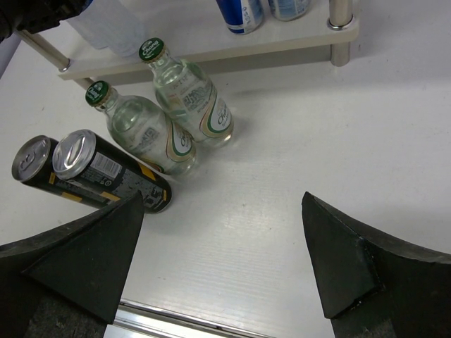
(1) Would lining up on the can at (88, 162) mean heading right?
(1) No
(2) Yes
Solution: 1
